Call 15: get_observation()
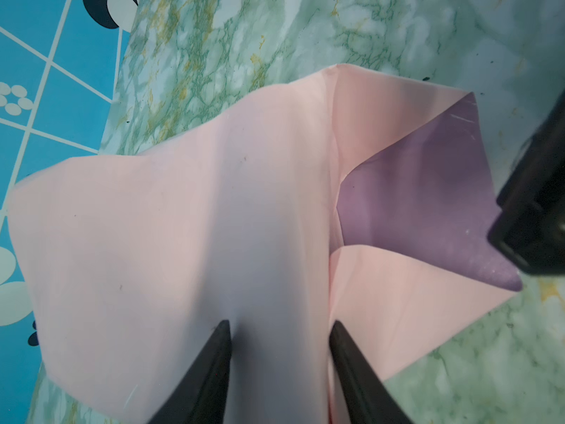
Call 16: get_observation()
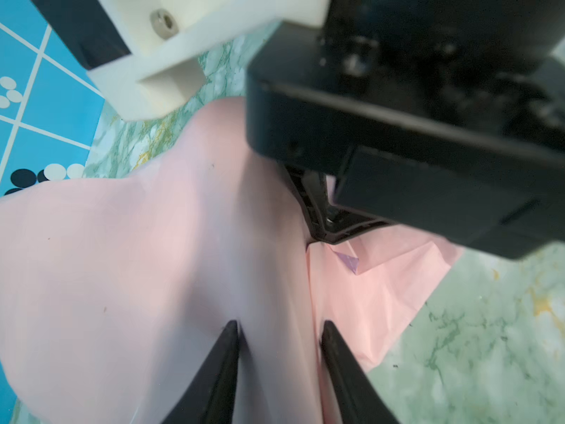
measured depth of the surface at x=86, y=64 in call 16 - 6.8 centimetres
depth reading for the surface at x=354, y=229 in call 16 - 11.1 centimetres
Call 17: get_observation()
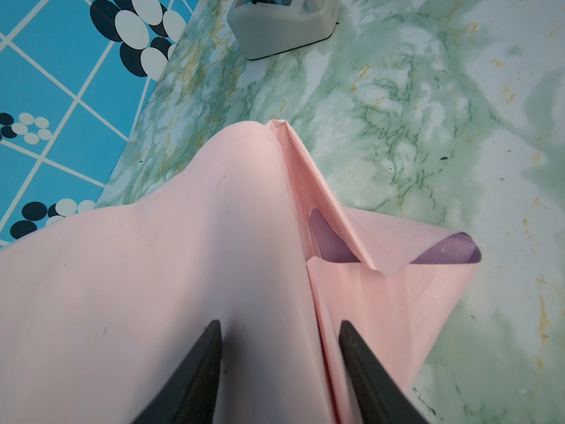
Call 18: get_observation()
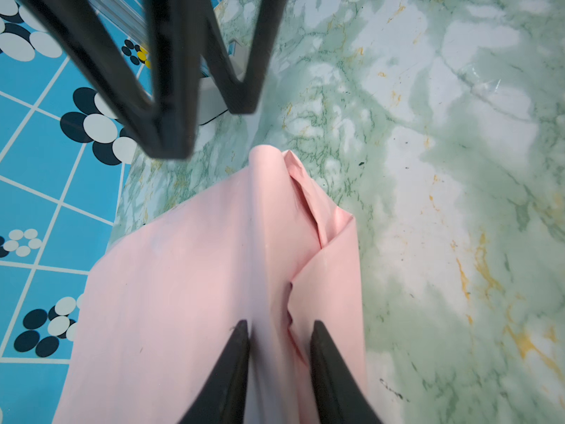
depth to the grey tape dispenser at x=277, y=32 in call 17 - 24.8 centimetres
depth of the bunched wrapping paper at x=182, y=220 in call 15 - 11.5 centimetres
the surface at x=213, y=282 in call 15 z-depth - 10.3 centimetres
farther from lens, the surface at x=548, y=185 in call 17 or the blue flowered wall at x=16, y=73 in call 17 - The blue flowered wall at x=16, y=73 in call 17
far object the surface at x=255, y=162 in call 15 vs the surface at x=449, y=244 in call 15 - The surface at x=449, y=244 in call 15
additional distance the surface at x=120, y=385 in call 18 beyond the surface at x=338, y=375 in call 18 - 7.7 centimetres
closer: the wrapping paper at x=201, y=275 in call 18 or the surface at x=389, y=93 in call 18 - The wrapping paper at x=201, y=275 in call 18
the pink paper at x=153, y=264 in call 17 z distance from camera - 12.6 centimetres
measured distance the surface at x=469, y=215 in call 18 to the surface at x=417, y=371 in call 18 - 8.1 centimetres
